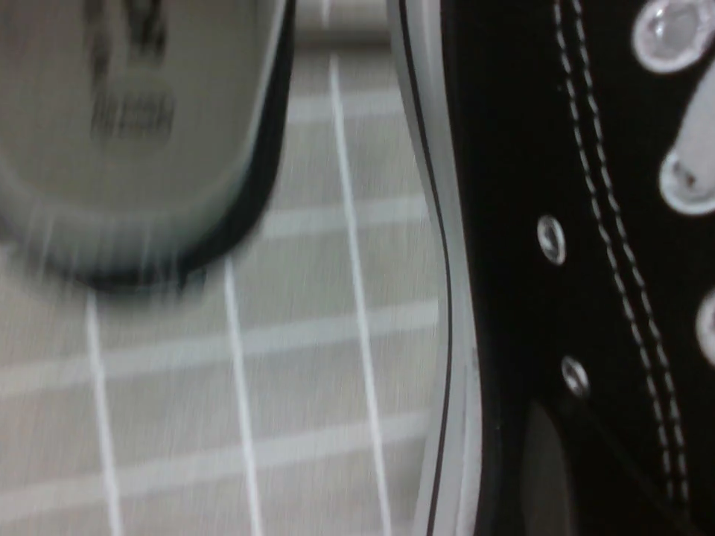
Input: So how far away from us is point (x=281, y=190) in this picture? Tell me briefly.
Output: The photo places point (x=281, y=190) at a depth of 10.1 inches.
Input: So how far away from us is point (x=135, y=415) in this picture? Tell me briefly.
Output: The photo places point (x=135, y=415) at a depth of 9.5 inches.
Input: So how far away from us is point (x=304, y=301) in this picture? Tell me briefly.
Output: The photo places point (x=304, y=301) at a depth of 10.1 inches.
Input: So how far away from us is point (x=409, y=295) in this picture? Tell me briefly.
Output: The photo places point (x=409, y=295) at a depth of 10.5 inches.
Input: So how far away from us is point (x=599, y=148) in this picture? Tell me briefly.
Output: The photo places point (x=599, y=148) at a depth of 3.8 inches.
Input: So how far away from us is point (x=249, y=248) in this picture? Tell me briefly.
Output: The photo places point (x=249, y=248) at a depth of 10.0 inches.
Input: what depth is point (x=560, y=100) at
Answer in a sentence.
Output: Seen from the camera, point (x=560, y=100) lies at a depth of 4.0 inches.
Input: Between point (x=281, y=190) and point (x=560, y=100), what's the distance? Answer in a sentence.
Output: Taking depth into account, point (x=281, y=190) and point (x=560, y=100) are 6.5 inches apart.
